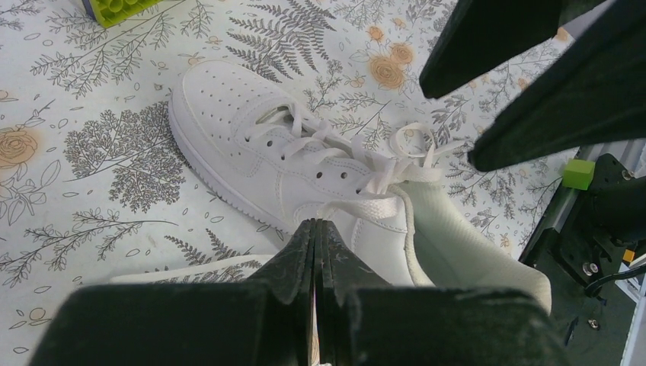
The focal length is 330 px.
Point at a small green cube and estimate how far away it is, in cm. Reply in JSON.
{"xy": [580, 168], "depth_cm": 38.4}
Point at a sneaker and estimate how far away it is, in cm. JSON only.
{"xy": [286, 171], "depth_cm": 20.0}
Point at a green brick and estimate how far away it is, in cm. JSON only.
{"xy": [117, 14], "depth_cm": 27.9}
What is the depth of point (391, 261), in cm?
17.7
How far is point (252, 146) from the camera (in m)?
0.206
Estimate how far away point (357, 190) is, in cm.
18.1
